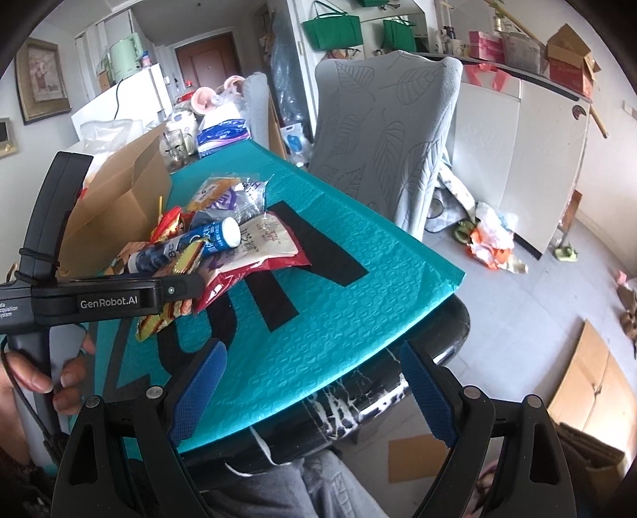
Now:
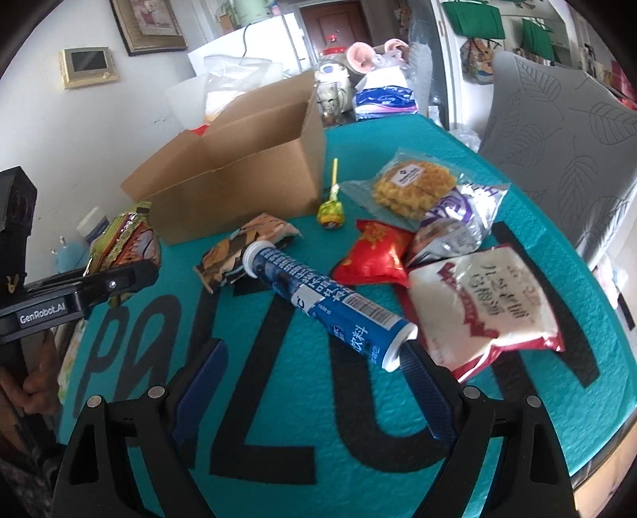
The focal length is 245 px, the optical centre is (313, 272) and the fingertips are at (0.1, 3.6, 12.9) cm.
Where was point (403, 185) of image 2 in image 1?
[201, 201]
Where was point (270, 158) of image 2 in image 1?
[117, 207]
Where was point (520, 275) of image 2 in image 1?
[265, 226]
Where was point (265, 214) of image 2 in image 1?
[130, 242]
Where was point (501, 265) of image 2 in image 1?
[251, 226]
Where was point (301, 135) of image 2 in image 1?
[134, 187]
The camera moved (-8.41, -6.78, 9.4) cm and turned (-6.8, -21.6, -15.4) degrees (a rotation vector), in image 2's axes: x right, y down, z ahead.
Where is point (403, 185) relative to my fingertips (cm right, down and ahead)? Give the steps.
In image 1: (201, 201)
Lens distortion: too large to triangulate
Estimated depth ≈ 21.0 cm
Right of the camera ≈ 8.5 cm
Down from the camera ≈ -8.2 cm
From the fingertips = (right, down, depth) − fingertips = (8.5, -8.2, 21.0) − (0.1, 3.6, 12.9) = (8.4, -11.8, 8.1) cm
Is that point where the fingertips would close? no
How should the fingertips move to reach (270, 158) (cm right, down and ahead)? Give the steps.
In image 1: (117, 207)
Lens distortion: too large to triangulate
Estimated depth ≈ 20.8 cm
Right of the camera ≈ -4.0 cm
Down from the camera ≈ -10.5 cm
From the fingertips = (right, down, depth) − fingertips = (-4.0, -10.5, 20.8) − (0.1, 3.6, 12.9) = (-4.1, -14.1, 7.9) cm
Is that point where the fingertips would close? no
